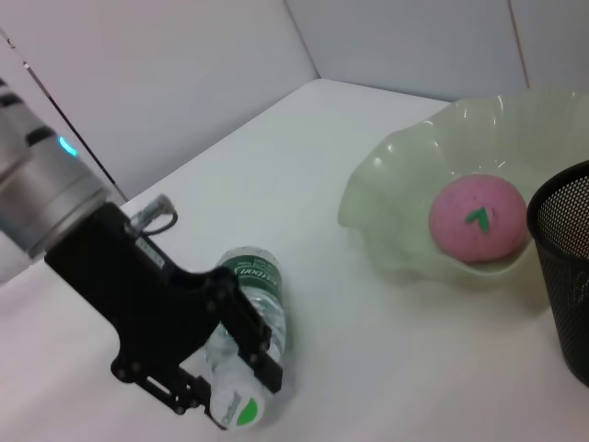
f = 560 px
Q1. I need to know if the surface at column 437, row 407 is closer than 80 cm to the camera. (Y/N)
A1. Y.

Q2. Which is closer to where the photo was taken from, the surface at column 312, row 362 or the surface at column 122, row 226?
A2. surface at column 122, row 226

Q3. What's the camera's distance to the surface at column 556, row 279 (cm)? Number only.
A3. 27.4

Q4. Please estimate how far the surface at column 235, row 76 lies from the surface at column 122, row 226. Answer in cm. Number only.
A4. 58.2

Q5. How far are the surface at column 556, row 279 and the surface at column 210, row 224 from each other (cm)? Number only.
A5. 44.1

